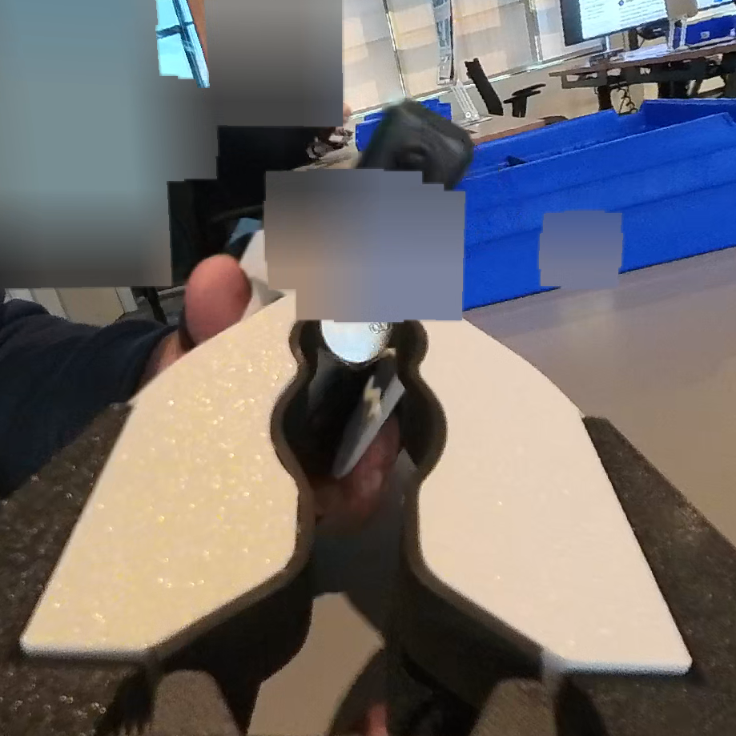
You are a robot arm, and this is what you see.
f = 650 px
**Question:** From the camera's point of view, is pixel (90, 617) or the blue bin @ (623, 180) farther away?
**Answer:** blue bin @ (623, 180)

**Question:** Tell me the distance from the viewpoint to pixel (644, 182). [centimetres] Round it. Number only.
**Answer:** 46

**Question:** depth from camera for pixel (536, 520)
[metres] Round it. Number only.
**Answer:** 0.08

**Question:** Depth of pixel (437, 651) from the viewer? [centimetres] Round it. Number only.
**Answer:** 7

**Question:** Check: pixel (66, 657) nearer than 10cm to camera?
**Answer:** yes

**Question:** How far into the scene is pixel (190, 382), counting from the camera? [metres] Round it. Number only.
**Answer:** 0.10

